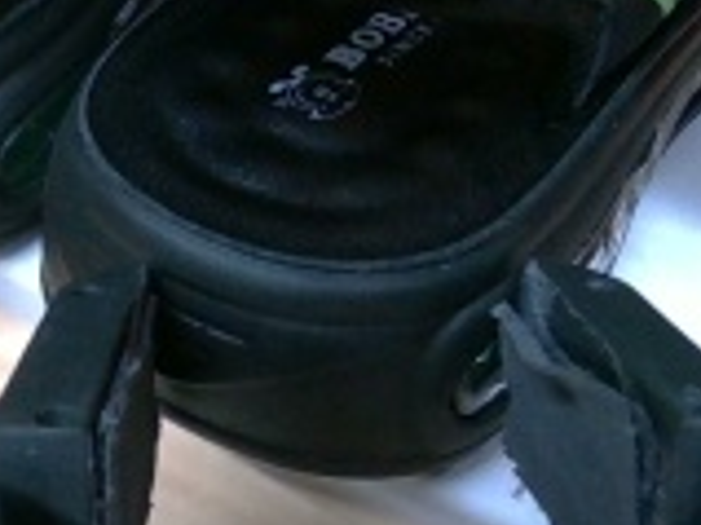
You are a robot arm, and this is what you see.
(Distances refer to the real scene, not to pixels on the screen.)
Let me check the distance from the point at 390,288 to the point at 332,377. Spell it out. one centimetre
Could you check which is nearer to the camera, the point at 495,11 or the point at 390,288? the point at 390,288
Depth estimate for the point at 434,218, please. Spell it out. nine centimetres
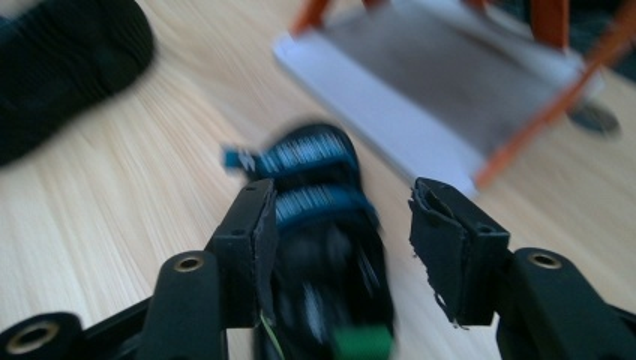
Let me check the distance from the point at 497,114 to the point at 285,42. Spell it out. twenty-two centimetres
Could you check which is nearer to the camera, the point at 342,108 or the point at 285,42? the point at 342,108
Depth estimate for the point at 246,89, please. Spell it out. thirty-one centimetres
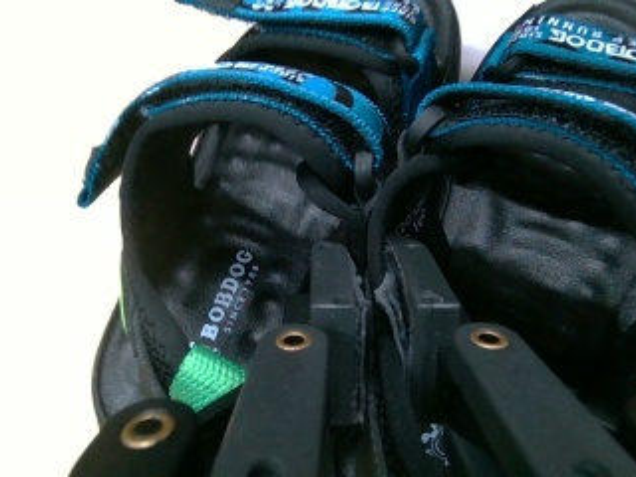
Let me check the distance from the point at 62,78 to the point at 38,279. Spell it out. thirteen centimetres
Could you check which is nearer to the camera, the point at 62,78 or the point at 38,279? the point at 38,279
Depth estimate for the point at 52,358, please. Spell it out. nineteen centimetres
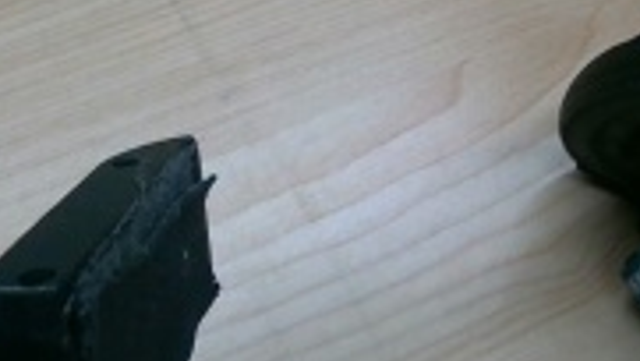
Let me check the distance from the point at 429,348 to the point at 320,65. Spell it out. ten centimetres
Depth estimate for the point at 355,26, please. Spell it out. twenty-five centimetres
